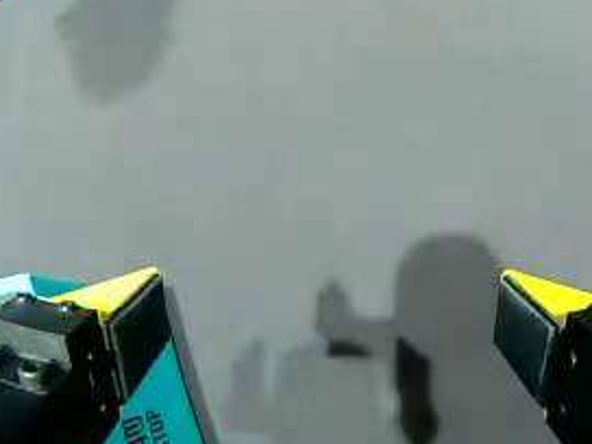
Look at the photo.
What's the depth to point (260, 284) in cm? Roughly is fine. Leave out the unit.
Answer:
32
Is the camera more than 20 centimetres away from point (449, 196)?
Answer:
Yes.
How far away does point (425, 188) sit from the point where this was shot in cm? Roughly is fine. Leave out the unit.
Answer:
31
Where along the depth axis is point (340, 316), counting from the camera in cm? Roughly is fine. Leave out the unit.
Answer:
31
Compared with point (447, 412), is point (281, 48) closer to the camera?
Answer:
No.
